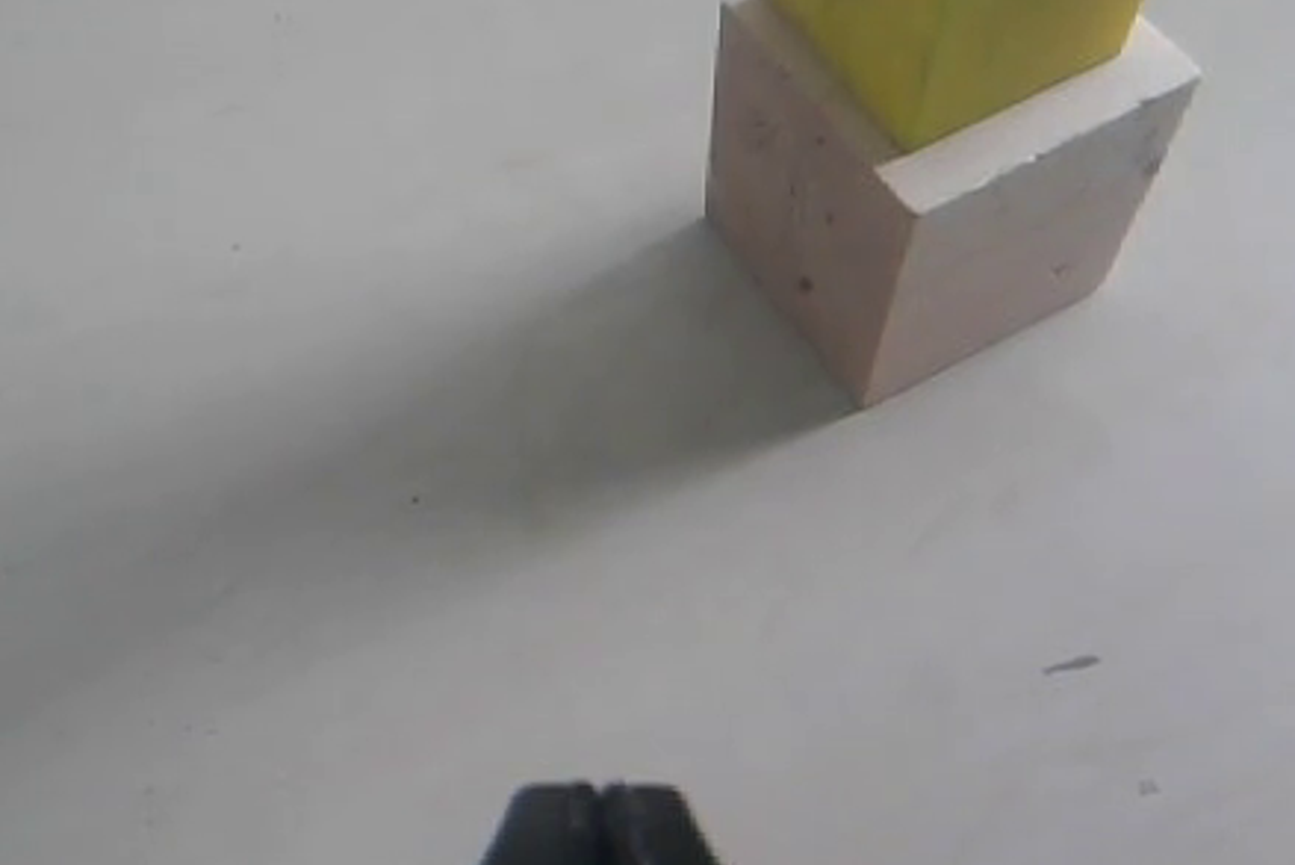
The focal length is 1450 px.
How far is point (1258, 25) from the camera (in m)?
0.446
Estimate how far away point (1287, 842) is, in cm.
32.4
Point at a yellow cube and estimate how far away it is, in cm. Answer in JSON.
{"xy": [945, 10], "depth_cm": 28.9}
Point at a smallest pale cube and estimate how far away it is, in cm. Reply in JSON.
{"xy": [907, 261], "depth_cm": 32.7}
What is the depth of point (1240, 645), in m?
0.348
